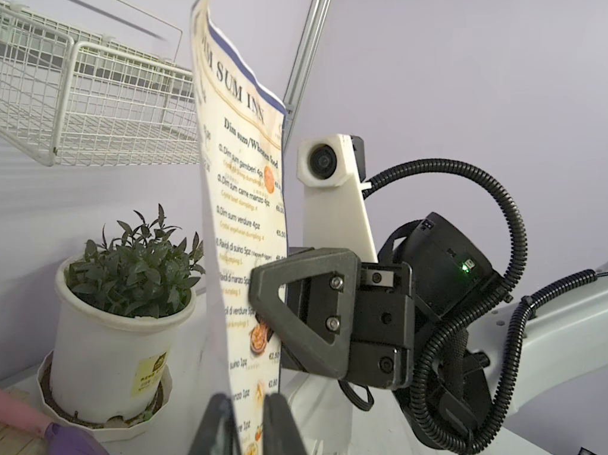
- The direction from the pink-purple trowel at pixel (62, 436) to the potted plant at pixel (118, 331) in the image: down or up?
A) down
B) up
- B
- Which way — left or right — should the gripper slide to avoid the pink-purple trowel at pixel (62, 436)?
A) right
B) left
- A
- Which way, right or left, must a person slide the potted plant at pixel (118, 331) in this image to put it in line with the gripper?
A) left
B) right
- B
